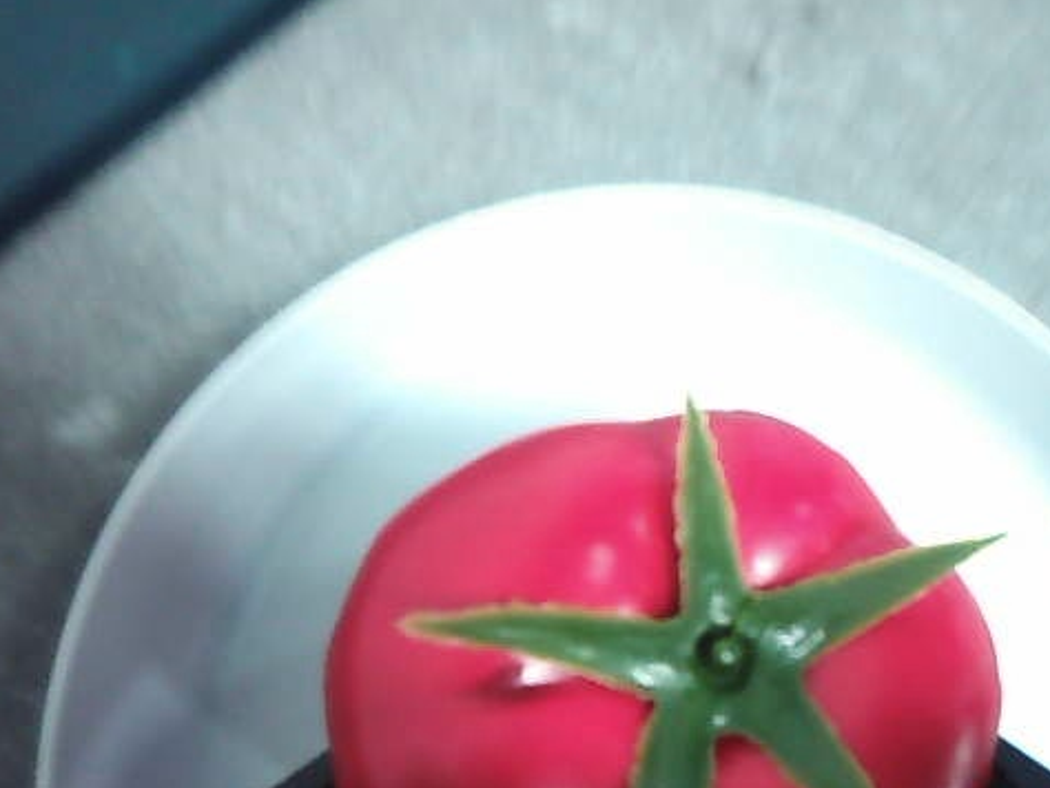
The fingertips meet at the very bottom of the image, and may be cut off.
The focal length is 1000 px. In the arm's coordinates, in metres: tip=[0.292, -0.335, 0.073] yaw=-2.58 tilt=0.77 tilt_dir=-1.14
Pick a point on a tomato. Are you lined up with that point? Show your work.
Tomato: pixel (654, 735)
Going straight down, the gripper lands at: (678, 756)
Offset right in the image ≈ -0.006 m
Offset up in the image ≈ -0.001 m
Image right, in the arm's axes = (cos(yaw), sin(yaw)) = (cos(-2.58), sin(-2.58)) = (-0.846, -0.533)
Image up, in the arm's axes = (-sin(yaw), cos(yaw)) = (0.533, -0.846)
Move = offset right * image right + offset up * image up = -0.006 * (-0.846, -0.533) + (-0.001) * (0.533, -0.846) = (0.005, 0.004) m
Target = tip + move = (0.292, -0.335) + (0.005, 0.004) = (0.297, -0.331) m
Length of the move = sqrt(0.005^2 + 0.004^2) = 0.006 m
Lined up (within 0.02 m)? 0.006 < 0.02, so yes
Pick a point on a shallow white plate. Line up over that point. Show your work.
Shallow white plate: pixel (610, 315)
Going straight down, the gripper lands at: (678, 756)
Offset right in the image ≈ -0.008 m
Offset up in the image ≈ 0.087 m
Image right, in the arm's axes = (cos(yaw), sin(yaw)) = (cos(-2.58), sin(-2.58)) = (-0.846, -0.533)
Image up, in the arm's axes = (-sin(yaw), cos(yaw)) = (0.533, -0.846)
Move = offset right * image right + offset up * image up = -0.008 * (-0.846, -0.533) + 0.087 * (0.533, -0.846) = (0.053, -0.069) m
Target = tip + move = (0.292, -0.335) + (0.053, -0.069) = (0.345, -0.404) m
Length of the move = sqrt(0.053^2 + (-0.069)^2) = 0.087 m
Lined up before the move (within 0.02 m)? 0.087 >= 0.02, so no
